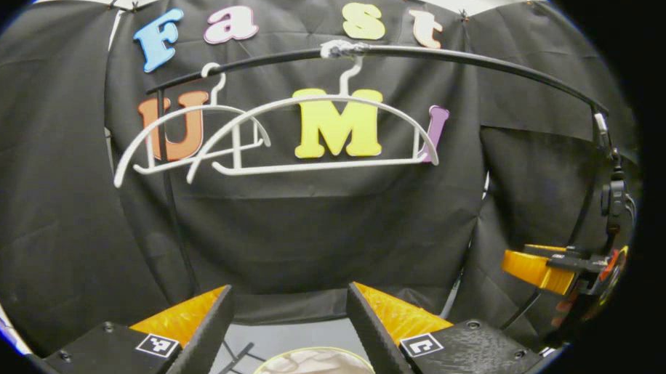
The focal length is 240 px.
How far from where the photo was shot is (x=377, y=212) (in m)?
0.915

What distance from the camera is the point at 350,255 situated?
968 millimetres

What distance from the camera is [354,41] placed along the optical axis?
72.6 cm

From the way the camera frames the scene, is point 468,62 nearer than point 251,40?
Yes

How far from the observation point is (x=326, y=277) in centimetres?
100.0

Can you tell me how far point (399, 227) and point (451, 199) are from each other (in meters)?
0.258

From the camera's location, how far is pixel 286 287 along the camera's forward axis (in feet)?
3.238

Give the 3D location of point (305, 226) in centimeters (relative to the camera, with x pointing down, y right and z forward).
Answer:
(17.1, -10.4, 87.3)

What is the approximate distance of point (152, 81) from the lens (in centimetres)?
61.2

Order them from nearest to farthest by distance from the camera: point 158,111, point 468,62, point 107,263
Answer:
point 468,62 → point 158,111 → point 107,263

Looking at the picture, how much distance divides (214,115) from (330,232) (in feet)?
2.183

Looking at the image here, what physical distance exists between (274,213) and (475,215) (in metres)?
0.847

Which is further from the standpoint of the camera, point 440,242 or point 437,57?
point 440,242

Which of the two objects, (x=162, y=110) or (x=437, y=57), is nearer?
(x=437, y=57)

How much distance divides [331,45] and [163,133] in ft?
1.341

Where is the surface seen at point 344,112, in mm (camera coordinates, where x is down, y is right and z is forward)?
(-295, 49, 785)

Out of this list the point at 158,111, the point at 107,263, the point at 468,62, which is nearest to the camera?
the point at 468,62

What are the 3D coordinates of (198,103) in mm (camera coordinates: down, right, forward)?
(-347, -466, 681)

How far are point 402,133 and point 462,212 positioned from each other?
451mm

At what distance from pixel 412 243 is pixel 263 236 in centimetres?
62.5

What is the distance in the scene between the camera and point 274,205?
0.823 m

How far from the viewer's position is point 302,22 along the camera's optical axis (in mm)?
659

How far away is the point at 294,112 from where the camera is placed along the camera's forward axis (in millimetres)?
751
